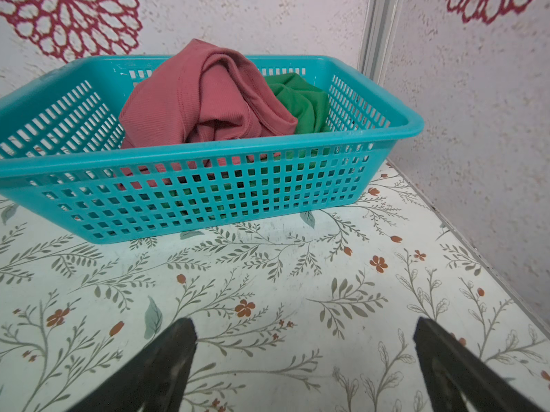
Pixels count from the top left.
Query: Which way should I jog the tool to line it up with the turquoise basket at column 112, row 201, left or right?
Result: Left
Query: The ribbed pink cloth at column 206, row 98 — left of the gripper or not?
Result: Yep
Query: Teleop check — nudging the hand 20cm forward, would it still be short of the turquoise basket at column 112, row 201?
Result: Nope
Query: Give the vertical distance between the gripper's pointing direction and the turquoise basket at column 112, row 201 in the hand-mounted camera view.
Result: Up: 0.4cm
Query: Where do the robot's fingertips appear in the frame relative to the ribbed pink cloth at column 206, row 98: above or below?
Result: Below
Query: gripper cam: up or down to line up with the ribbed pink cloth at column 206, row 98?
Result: Up
